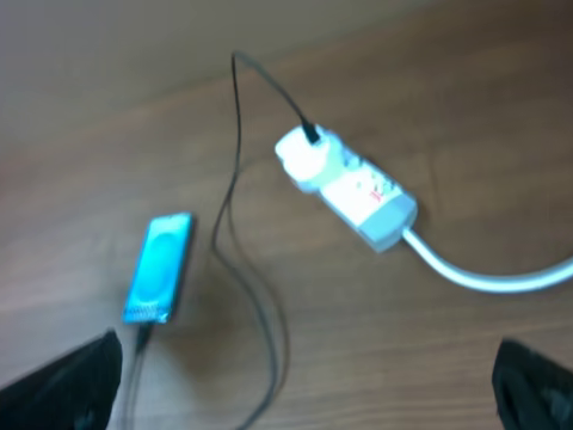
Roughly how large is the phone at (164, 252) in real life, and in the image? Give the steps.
True span: about 14.6 cm
Endpoints: (145, 322), (176, 214)
Apparent span = sqrt((176 - 145)^2 + (322 - 214)^2) = 112 px
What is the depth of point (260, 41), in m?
0.66
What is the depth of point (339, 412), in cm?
33.9
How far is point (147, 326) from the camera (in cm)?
45.3
